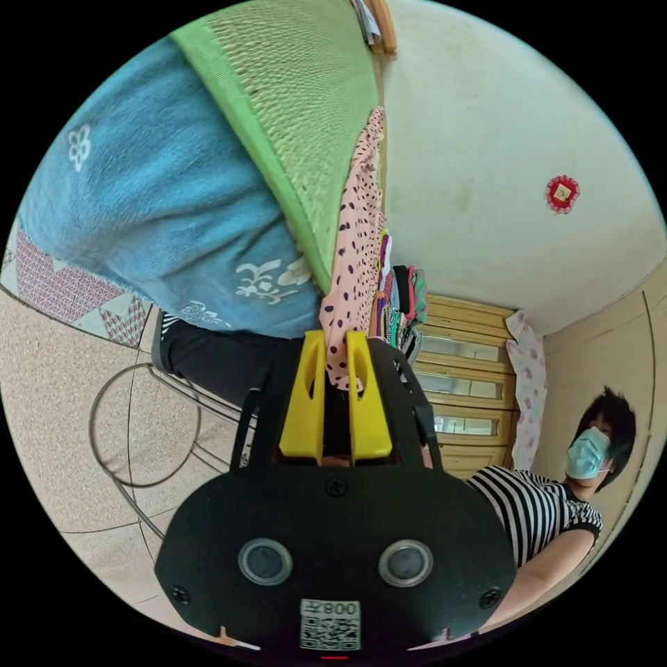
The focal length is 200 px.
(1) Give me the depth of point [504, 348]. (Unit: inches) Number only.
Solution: 62.0
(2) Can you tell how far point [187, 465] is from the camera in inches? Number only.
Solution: 23.0
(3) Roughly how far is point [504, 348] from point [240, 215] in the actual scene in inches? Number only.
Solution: 91.6
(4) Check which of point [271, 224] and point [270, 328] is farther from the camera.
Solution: point [270, 328]
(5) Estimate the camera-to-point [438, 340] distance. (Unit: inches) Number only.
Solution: 69.1
